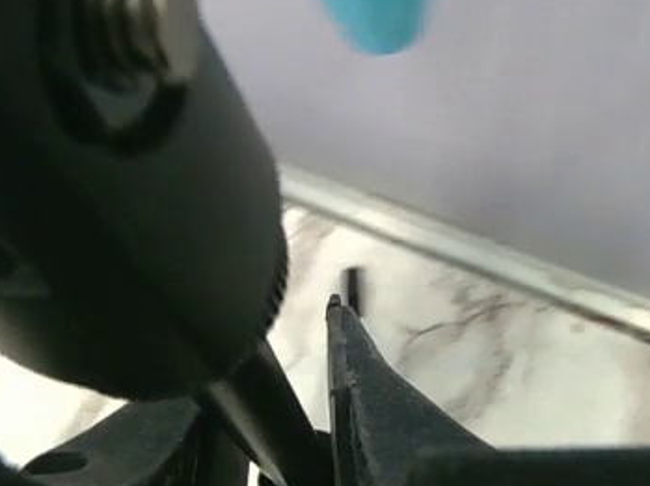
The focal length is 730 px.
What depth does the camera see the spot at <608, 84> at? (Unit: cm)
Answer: Estimated at 26.0 cm.
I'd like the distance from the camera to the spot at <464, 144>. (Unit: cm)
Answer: About 32.1 cm from the camera.
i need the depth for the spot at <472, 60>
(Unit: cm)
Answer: It's 27.6 cm away.
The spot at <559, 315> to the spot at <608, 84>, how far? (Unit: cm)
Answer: About 10.9 cm apart.
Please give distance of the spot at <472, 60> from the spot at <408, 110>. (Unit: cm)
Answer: Roughly 4.6 cm.
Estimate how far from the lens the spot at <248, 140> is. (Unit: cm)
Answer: It's 6.3 cm away.
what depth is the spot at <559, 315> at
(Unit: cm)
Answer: 32.4 cm from the camera.
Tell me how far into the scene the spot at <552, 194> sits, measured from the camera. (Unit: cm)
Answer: I'd say 32.6 cm.
